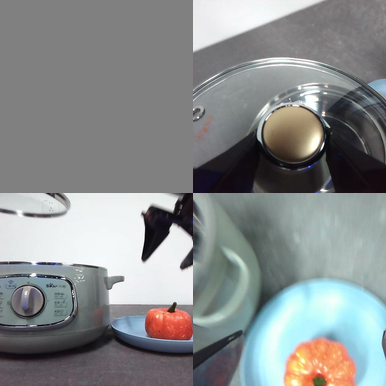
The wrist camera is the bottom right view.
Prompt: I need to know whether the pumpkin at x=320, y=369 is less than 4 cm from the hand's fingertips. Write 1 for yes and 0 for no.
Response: 0

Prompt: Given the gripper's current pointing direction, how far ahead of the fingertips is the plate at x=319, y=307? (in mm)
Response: ~142 mm

